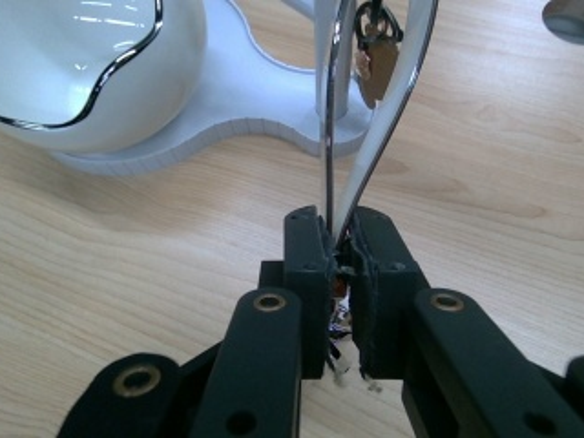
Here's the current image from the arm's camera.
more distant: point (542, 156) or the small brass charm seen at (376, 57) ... point (542, 156)
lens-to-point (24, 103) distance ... 234mm
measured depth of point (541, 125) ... 249mm
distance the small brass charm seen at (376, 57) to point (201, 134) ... 115mm
